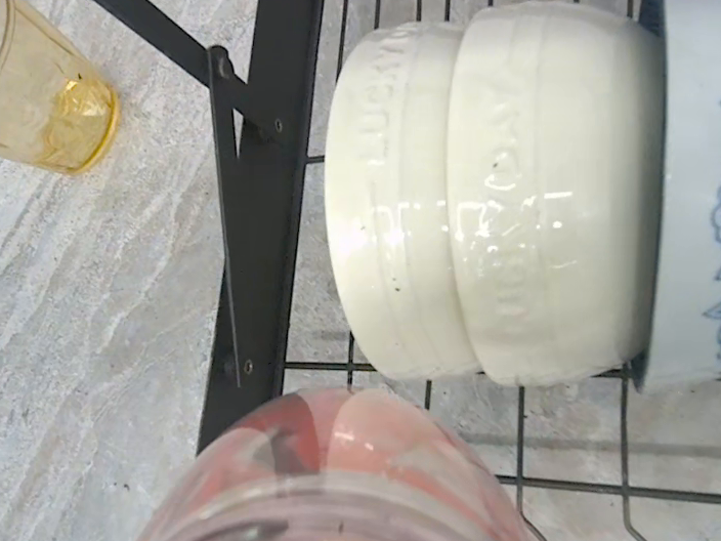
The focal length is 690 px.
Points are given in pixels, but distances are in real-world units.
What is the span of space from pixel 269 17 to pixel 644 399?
0.680 feet

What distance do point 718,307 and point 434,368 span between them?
80mm

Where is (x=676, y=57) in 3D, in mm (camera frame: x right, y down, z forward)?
(72, -46, 163)

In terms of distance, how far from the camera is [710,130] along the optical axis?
159 millimetres

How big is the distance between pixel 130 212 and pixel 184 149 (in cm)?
4.7

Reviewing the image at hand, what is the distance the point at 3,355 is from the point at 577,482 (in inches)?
13.05

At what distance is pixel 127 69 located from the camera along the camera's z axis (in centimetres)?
42.2

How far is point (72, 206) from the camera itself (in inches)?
16.24

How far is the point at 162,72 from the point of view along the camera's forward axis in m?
0.409

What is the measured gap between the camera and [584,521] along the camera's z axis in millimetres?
257

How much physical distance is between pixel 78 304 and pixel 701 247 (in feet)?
1.092

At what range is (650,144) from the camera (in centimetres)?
17.1

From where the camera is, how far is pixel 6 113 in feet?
1.129

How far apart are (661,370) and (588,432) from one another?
3.42 inches

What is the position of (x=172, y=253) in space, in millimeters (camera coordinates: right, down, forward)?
(-104, -8, 371)

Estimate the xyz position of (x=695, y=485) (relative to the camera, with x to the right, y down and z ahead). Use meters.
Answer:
(0.116, 0.071, 0.246)

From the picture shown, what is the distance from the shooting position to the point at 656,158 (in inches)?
6.74

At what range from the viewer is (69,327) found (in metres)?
0.389
